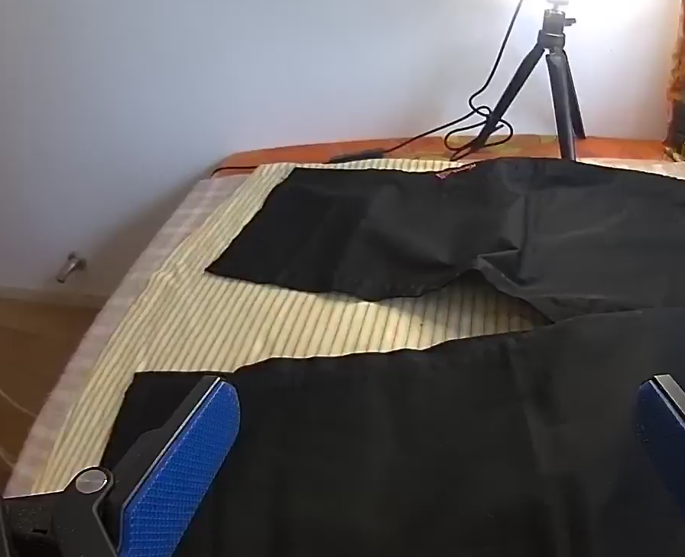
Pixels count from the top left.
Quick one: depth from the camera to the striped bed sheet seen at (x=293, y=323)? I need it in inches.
13.4 inches
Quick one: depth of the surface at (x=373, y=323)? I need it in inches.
12.9 inches
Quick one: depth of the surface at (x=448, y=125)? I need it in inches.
22.1 inches
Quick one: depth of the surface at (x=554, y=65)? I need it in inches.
16.6 inches
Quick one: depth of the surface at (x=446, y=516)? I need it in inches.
8.0 inches
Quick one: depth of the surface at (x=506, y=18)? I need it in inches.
18.8 inches
